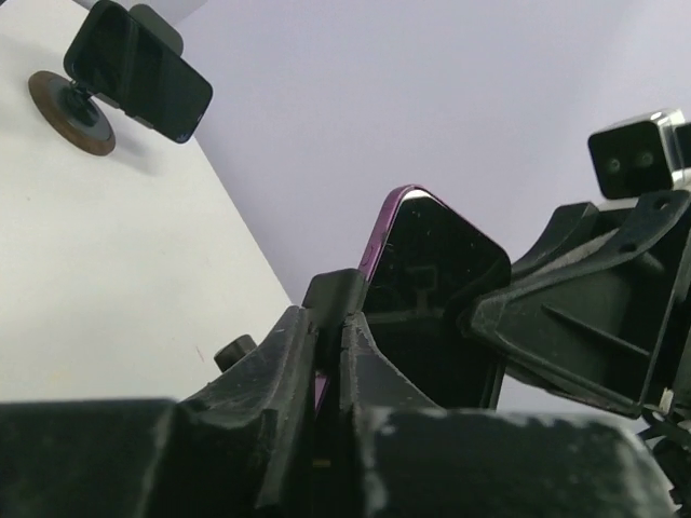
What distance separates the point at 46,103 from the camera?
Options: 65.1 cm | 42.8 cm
42.8 cm

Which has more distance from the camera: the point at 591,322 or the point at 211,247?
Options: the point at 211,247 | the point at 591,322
the point at 211,247

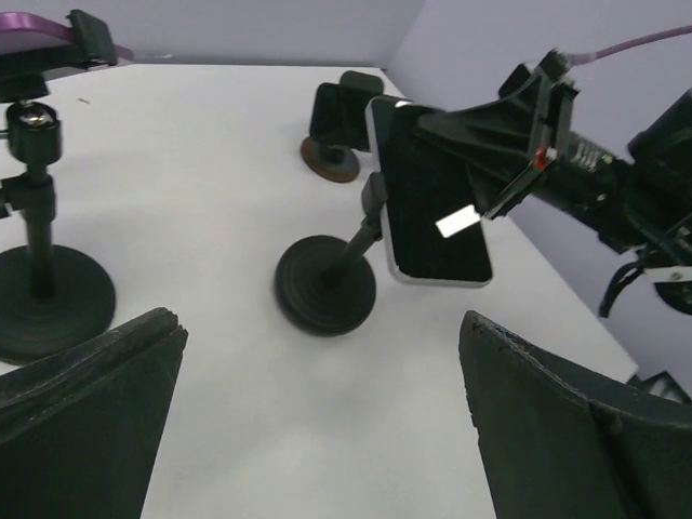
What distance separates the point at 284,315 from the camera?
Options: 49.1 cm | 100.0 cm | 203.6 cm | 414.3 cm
49.1 cm

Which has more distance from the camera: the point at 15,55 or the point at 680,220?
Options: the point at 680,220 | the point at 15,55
the point at 680,220

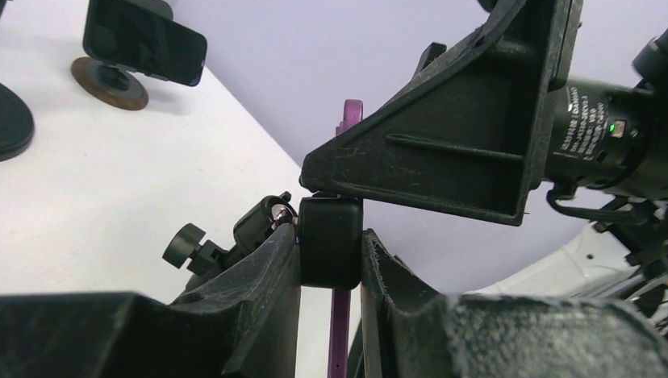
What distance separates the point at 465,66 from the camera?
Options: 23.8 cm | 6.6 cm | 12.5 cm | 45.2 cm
12.5 cm

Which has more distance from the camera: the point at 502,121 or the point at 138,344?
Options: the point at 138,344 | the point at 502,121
the point at 502,121

